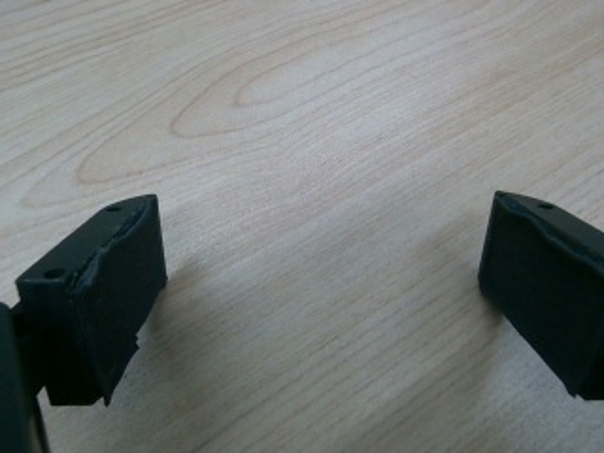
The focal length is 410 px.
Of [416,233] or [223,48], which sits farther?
[223,48]

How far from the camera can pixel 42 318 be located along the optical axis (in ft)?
0.20

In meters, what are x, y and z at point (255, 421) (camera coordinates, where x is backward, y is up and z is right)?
(-0.088, -0.042, -0.010)

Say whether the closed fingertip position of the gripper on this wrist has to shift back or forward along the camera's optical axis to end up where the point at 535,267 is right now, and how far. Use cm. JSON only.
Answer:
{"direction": "back", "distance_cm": 3.3}

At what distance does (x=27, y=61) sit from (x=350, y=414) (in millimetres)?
148

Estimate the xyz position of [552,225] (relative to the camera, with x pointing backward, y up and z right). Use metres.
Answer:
(-0.072, 0.000, 0.044)

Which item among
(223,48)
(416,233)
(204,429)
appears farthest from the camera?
(223,48)

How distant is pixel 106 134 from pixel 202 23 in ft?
0.18

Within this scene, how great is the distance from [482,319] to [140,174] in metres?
0.10

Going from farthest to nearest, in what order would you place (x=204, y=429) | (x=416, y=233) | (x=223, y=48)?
1. (x=223, y=48)
2. (x=416, y=233)
3. (x=204, y=429)

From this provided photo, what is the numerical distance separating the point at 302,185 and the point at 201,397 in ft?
0.19

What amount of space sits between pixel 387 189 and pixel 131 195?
71 millimetres

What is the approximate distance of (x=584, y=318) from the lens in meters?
0.07

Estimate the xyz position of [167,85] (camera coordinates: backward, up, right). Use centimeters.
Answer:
(-13.0, 4.5, -4.3)

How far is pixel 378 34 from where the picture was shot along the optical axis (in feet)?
0.46

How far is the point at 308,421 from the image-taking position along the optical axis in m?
0.09

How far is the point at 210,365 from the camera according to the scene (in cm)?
9.3

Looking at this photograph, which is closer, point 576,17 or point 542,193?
point 542,193

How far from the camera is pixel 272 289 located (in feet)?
0.33

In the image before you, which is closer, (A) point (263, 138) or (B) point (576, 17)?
(A) point (263, 138)

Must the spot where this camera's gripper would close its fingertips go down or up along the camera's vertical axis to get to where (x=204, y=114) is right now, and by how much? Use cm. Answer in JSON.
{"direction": "up", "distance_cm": 3.0}

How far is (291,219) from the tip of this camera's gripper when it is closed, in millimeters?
7

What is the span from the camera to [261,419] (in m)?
0.09

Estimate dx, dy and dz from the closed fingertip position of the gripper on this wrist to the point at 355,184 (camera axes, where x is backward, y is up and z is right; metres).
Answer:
(-0.006, 0.007, 0.012)

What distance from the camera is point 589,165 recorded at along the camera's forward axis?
0.12 meters

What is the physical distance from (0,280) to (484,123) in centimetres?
14.0

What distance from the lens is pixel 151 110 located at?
0.412 feet
